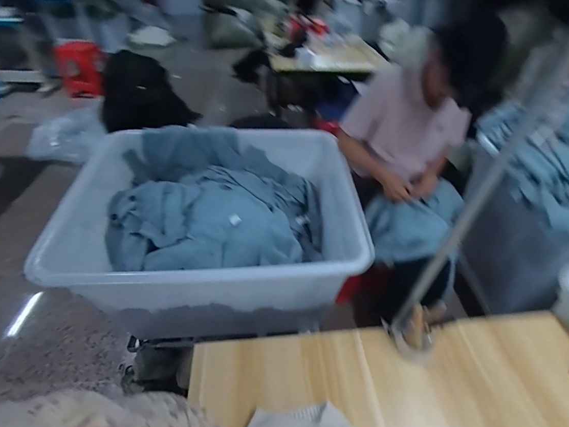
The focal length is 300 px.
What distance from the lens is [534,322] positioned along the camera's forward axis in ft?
2.591

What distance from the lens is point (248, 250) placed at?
1.134 m

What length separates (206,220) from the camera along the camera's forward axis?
4.158 feet

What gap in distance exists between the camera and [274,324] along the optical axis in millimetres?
1149

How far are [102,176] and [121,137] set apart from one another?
189mm

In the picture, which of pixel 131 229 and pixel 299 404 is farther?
pixel 131 229

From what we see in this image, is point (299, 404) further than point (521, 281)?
No

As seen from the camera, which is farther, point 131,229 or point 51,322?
point 51,322

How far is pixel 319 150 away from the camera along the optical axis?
135.6 centimetres

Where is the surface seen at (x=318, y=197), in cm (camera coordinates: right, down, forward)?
(16.2, -7.5, 140.5)

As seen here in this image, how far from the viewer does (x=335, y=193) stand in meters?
1.223

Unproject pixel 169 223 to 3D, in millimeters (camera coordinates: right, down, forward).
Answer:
(-422, 40, 1122)

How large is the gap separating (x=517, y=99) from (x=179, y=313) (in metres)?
1.731

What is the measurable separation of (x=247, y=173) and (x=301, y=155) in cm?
25.7

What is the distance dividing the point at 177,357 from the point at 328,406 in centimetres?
82.5

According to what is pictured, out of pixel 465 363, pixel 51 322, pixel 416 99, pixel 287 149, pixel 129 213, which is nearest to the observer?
pixel 465 363

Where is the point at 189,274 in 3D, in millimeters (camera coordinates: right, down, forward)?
(-260, 168, 825)

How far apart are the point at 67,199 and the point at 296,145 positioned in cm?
89.9

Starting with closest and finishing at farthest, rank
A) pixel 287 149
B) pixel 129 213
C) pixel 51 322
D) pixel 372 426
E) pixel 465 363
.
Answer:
pixel 372 426 → pixel 465 363 → pixel 129 213 → pixel 287 149 → pixel 51 322

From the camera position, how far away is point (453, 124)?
3.689ft

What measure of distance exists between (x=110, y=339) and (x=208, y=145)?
102.4 cm

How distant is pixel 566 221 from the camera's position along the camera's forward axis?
0.970m

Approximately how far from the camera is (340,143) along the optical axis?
1.202 m
